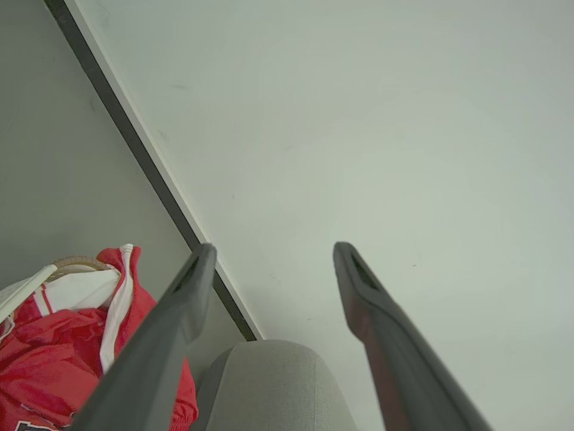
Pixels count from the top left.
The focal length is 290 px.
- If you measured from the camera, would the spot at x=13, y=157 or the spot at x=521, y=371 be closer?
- The closer one is the spot at x=13, y=157.
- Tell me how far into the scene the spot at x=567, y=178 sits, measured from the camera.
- The camera is 657 mm from the spot at x=567, y=178.
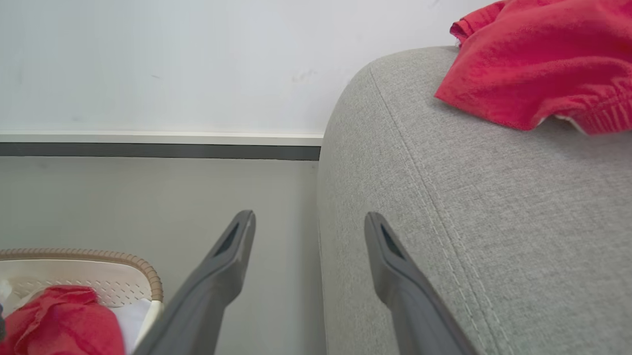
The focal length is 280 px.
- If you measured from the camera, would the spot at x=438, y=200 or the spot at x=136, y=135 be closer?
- The closer one is the spot at x=438, y=200.
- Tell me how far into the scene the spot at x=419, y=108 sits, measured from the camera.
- The camera is 209 mm from the spot at x=419, y=108.
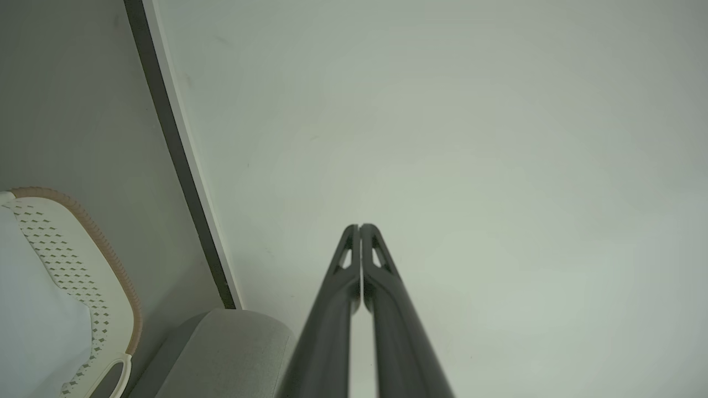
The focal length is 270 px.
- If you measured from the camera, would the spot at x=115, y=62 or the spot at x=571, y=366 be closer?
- The closer one is the spot at x=115, y=62.
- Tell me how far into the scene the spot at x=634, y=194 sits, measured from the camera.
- The camera is 690 mm from the spot at x=634, y=194.
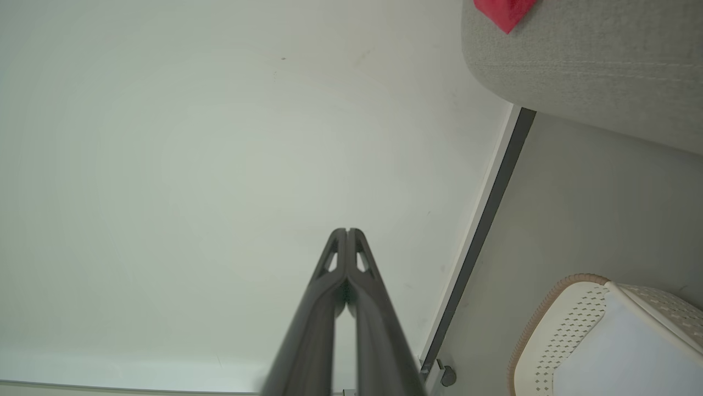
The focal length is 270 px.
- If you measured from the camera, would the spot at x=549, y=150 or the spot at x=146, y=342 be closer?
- The closer one is the spot at x=549, y=150.
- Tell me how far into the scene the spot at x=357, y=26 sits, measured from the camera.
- The camera is 523 mm from the spot at x=357, y=26.
